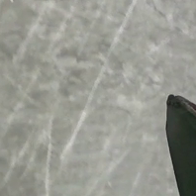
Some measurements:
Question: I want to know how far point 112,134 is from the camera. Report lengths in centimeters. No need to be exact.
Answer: Estimated at 47 centimeters.

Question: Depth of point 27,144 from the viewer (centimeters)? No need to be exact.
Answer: About 39 centimeters.

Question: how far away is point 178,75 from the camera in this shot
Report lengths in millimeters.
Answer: Point 178,75 sits about 548 millimeters away.

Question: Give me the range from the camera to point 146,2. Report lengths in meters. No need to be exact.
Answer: The depth is 0.49 meters.

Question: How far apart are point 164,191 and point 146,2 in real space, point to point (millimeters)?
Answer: I'd say 256 millimeters.

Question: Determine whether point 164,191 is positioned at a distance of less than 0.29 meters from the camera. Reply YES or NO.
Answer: NO

